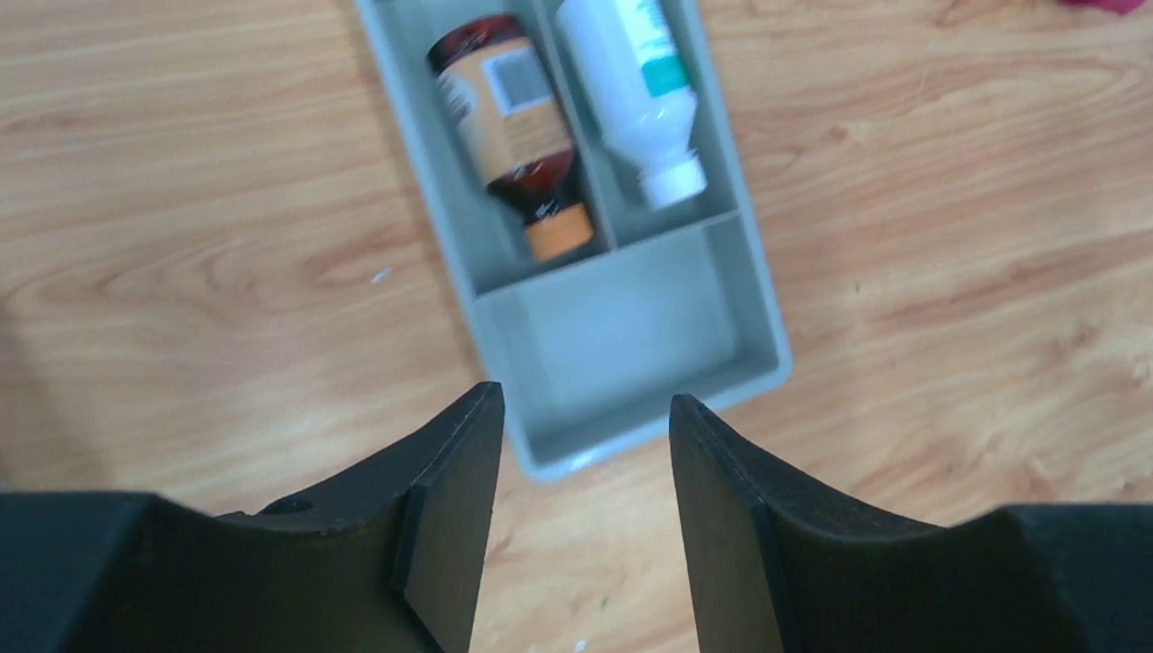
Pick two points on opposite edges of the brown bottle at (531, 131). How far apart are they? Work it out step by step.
Physical size ≈ 4.2 cm
Edge pixels: (471, 157), (564, 117)
Apparent size = √((564 - 471)² + (157 - 117)²) = 101 px
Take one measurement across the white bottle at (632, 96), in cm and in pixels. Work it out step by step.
Physical size ≈ 4.3 cm
Edge pixels: (594, 112), (685, 76)
Apparent size = √((685 - 594)² + (112 - 76)²) = 98 px
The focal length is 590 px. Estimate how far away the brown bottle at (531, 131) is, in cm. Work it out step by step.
Depth = focal length × physical size / apparent size = 590 × 4.2 / 101 = 24.5 cm
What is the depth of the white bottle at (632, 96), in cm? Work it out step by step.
Depth = focal length × physical size / apparent size = 590 × 4.3 / 98 = 25.9 cm
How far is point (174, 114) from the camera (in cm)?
24.6
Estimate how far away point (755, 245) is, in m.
0.283
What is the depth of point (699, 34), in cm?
26.9
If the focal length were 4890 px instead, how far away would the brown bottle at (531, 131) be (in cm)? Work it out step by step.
Depth = focal length × physical size / apparent size = 4890 × 4.2 / 101 = 203.3 cm
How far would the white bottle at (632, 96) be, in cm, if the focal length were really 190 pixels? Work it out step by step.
Depth = focal length × physical size / apparent size = 190 × 4.3 / 98 = 8.3 cm
